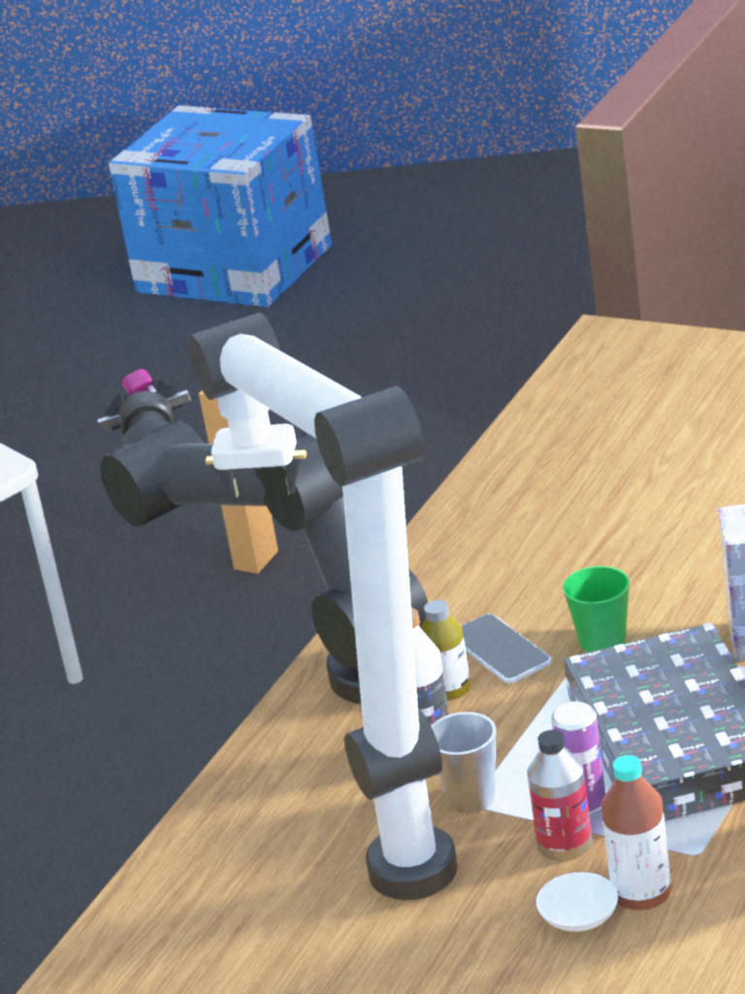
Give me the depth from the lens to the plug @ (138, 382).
Roughly 3.71 meters
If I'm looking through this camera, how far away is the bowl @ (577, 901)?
Roughly 3.06 meters
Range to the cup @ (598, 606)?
Roughly 3.42 meters
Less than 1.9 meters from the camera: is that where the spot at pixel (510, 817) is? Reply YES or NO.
NO
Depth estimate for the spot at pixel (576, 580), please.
Roughly 3.49 meters
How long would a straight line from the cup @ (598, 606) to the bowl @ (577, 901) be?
Roughly 0.49 meters
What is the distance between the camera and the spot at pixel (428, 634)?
Roughly 3.39 meters
